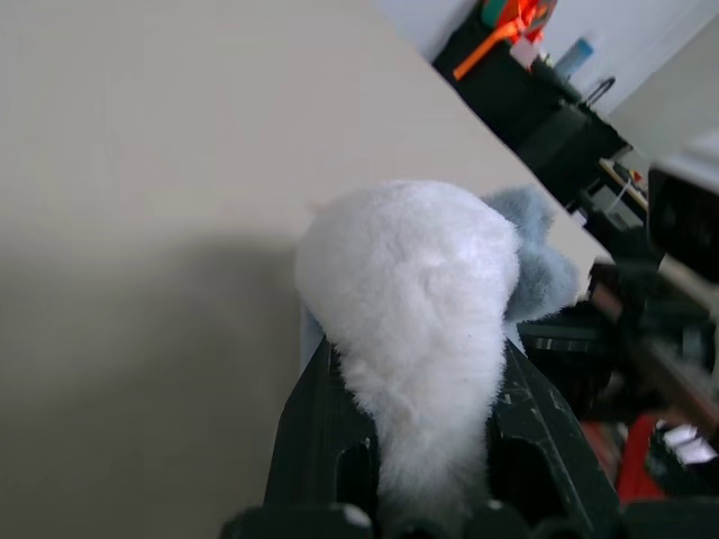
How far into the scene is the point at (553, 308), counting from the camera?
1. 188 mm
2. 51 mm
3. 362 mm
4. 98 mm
4. 98 mm

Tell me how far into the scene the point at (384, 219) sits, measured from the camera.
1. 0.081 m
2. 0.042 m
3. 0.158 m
1. 0.081 m

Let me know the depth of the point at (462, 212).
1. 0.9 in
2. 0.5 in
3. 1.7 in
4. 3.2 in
4. 3.2 in

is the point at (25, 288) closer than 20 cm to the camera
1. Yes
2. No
1. Yes

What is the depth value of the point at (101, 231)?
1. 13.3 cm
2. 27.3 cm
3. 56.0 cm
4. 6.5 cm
1. 13.3 cm

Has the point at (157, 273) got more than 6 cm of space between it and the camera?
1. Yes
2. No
1. Yes

